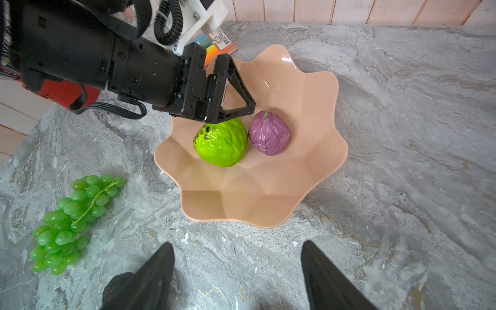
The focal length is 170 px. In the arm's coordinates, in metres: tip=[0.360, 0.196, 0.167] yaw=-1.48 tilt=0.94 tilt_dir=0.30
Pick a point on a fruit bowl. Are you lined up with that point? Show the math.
Fruit bowl: at (254, 193)
Going straight down, the gripper lands at: (266, 244)
Gap right in the picture ≈ -0.009 m
Gap up in the picture ≈ 0.058 m
Picture right, in the arm's axes = (cos(yaw), sin(yaw)) = (cos(-1.48), sin(-1.48)) = (0.091, -0.996)
Picture up, in the arm's axes = (-sin(yaw), cos(yaw)) = (0.996, 0.091)
Move = gap right × picture right + gap up × picture up = -0.009 × (0.091, -0.996) + 0.058 × (0.996, 0.091) = (0.057, 0.014) m
New position = tip + move = (0.360, 0.196) + (0.057, 0.014) = (0.417, 0.210) m
Distance to move = √(0.057² + 0.014²) = 0.059 m
Lined up (within 0.02 m)? 0.059 ≥ 0.02, so no
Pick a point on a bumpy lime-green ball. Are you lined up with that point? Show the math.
Bumpy lime-green ball: at (221, 140)
Going straight down, the gripper lands at: (266, 244)
Gap right in the picture ≈ -0.043 m
Gap up in the picture ≈ 0.117 m
Picture right, in the arm's axes = (cos(yaw), sin(yaw)) = (cos(-1.48), sin(-1.48)) = (0.091, -0.996)
Picture up, in the arm's axes = (-sin(yaw), cos(yaw)) = (0.996, 0.091)
Move = gap right × picture right + gap up × picture up = -0.043 × (0.091, -0.996) + 0.117 × (0.996, 0.091) = (0.113, 0.053) m
New position = tip + move = (0.360, 0.196) + (0.113, 0.053) = (0.473, 0.249) m
Distance to move = √(0.113² + 0.053²) = 0.125 m
Lined up (within 0.02 m)? 0.125 ≥ 0.02, so no
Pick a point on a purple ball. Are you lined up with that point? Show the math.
Purple ball: at (269, 132)
Going straight down, the gripper lands at: (266, 244)
Gap right in the picture ≈ 0.020 m
Gap up in the picture ≈ 0.123 m
Picture right, in the arm's axes = (cos(yaw), sin(yaw)) = (cos(-1.48), sin(-1.48)) = (0.091, -0.996)
Picture up, in the arm's axes = (-sin(yaw), cos(yaw)) = (0.996, 0.091)
Move = gap right × picture right + gap up × picture up = 0.020 × (0.091, -0.996) + 0.123 × (0.996, 0.091) = (0.124, -0.009) m
New position = tip + move = (0.360, 0.196) + (0.124, -0.009) = (0.484, 0.187) m
Distance to move = √(0.124² + (-0.009)²) = 0.124 m
Lined up (within 0.02 m)? 0.124 ≥ 0.02, so no
